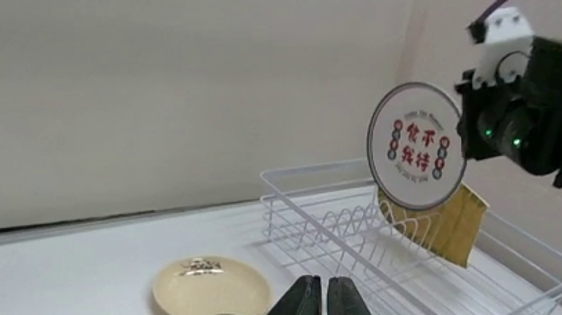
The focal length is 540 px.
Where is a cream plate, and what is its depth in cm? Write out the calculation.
Position in the image: (216, 293)
Edge pixels: (153, 292), (269, 292)
Span in the image = 269 - 153 = 116 px
Real span ~ 14.9 cm
Depth = focal length * real span / span in the image = 540 * 14.9 / 116 = 69.4 cm
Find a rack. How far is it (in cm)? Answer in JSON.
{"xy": [457, 311], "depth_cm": 81.7}
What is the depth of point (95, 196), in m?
0.807
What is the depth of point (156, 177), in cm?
85.8
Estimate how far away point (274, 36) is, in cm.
87.4
